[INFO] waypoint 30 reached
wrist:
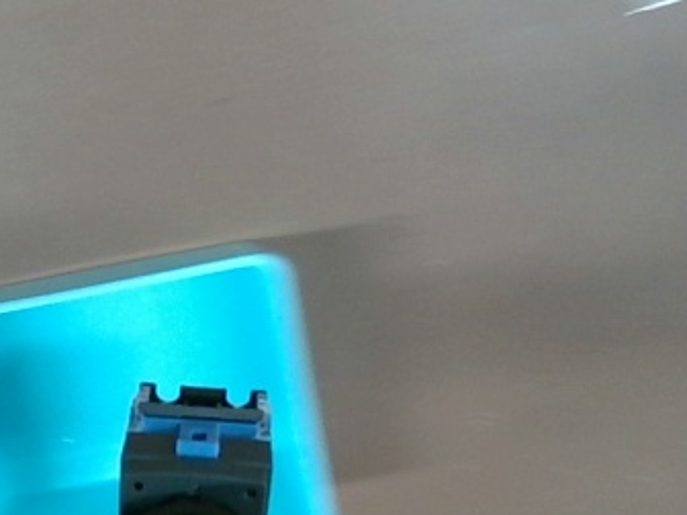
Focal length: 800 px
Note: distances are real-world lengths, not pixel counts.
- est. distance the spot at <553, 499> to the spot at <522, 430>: 0.037 meters.
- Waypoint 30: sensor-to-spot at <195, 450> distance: 0.155 meters.
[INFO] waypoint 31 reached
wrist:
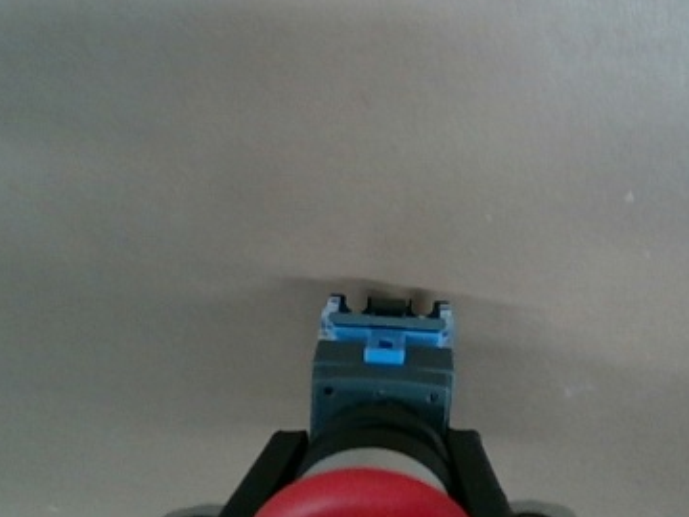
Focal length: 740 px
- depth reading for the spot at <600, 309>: 0.188 meters.
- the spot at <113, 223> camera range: 0.192 meters.
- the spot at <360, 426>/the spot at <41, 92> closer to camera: The spot at <360, 426>.
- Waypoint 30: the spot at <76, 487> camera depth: 0.327 meters.
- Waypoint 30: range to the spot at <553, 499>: 0.361 meters.
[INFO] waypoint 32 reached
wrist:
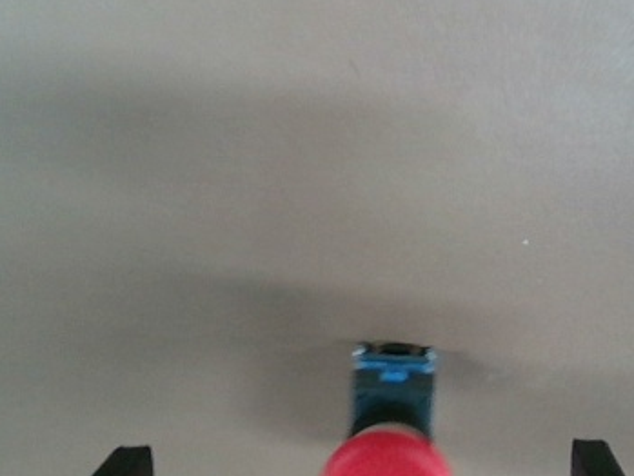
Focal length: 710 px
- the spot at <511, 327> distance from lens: 0.268 meters.
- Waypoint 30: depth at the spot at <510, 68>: 0.320 meters.
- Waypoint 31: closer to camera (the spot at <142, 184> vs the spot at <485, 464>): The spot at <485, 464>.
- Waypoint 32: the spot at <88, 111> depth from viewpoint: 0.269 meters.
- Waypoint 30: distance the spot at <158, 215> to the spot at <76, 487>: 0.123 meters.
